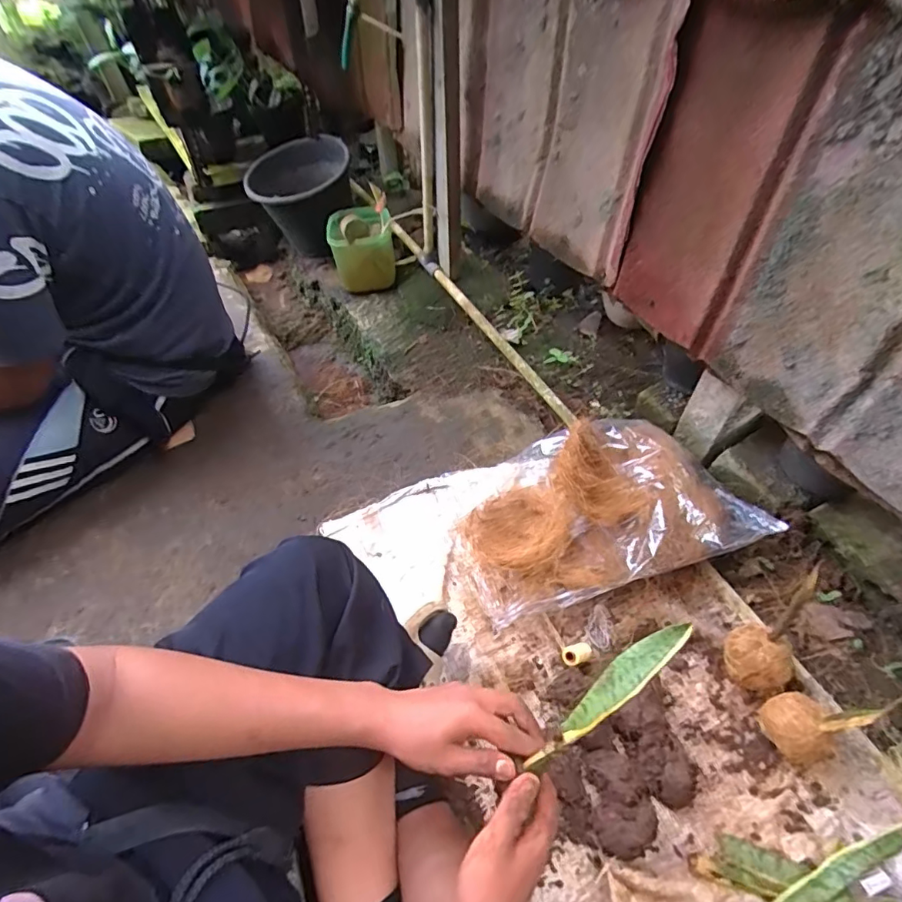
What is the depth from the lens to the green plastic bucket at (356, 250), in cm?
131.4
